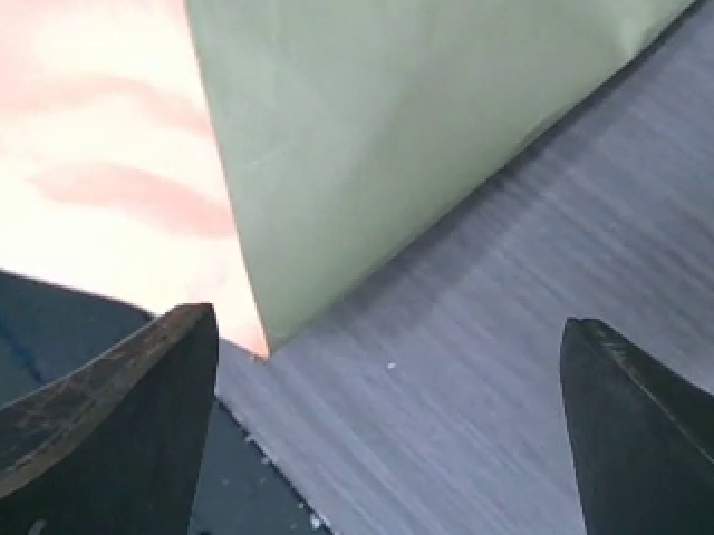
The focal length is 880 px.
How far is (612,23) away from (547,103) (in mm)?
25

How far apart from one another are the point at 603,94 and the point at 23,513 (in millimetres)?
186

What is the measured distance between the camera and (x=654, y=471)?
0.312ft

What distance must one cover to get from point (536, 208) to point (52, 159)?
5.98 inches

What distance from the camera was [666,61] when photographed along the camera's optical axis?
0.704 feet

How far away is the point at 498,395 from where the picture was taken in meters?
0.247

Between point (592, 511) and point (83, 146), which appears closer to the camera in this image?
point (592, 511)

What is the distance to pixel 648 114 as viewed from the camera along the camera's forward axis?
0.218 metres

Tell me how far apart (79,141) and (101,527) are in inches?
7.75

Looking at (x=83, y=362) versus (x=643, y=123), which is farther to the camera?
(x=83, y=362)

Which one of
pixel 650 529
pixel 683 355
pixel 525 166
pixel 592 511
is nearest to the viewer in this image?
pixel 650 529

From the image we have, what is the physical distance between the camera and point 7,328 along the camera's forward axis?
0.368 meters

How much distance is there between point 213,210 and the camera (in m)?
0.251

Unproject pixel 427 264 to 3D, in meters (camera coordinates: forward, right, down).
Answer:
(0.257, 0.021, -0.001)

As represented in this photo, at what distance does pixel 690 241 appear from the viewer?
0.702 feet

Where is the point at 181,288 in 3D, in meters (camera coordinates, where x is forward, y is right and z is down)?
(0.260, -0.051, 0.006)

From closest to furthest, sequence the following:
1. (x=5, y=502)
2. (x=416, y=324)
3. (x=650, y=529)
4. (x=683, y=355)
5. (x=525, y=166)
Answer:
(x=5, y=502) < (x=650, y=529) < (x=683, y=355) < (x=525, y=166) < (x=416, y=324)

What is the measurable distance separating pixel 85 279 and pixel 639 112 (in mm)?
171

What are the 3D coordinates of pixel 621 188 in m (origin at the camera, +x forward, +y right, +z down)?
(0.223, 0.069, -0.021)

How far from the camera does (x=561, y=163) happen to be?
9.13 inches

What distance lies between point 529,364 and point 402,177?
0.210 ft

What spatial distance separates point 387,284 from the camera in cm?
26.5

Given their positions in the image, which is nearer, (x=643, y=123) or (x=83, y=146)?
(x=643, y=123)
